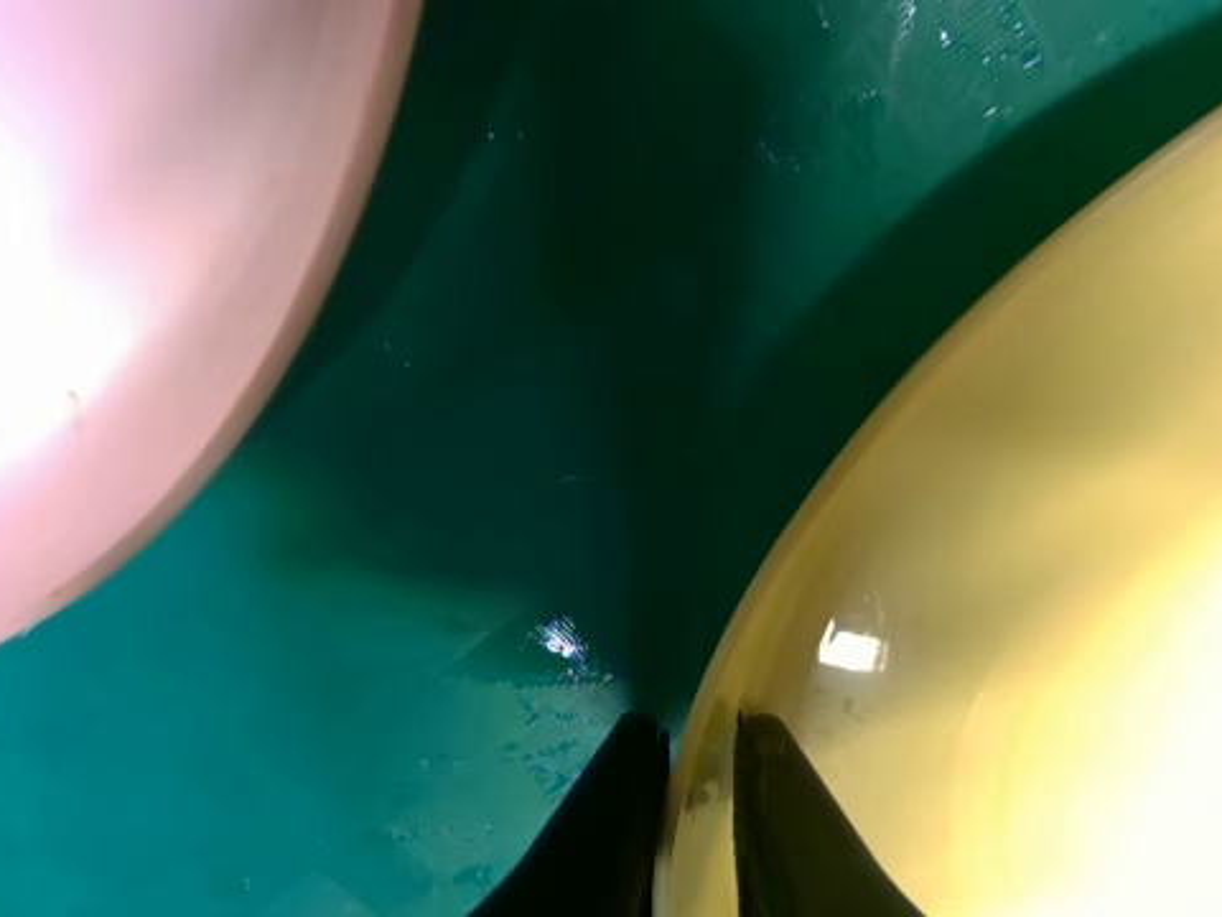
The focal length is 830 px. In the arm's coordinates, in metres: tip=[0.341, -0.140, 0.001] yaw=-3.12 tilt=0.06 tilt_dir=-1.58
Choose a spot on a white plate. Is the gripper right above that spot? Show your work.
White plate: at (36, 304)
Where the gripper would land: (693, 750)
Error right in the picture ~ -0.059 m
Error up in the picture ~ 0.052 m
Picture right, in the arm's axes = (cos(yaw), sin(yaw)) = (cos(-3.12), sin(-3.12)) = (-1.000, -0.022)
Picture up, in the arm's axes = (-sin(yaw), cos(yaw)) = (0.022, -1.000)
Move = error right * picture right + error up * picture up = -0.059 * (-1.000, -0.022) + 0.052 * (0.022, -1.000) = (0.060, -0.051) m
Target = tip + move = (0.341, -0.140) + (0.060, -0.051) = (0.401, -0.191) m
Distance to move = sqrt(0.060**2 + (-0.051)**2) = 0.079 m
Lined up (within 0.02 m)? 0.079 >= 0.02, so no
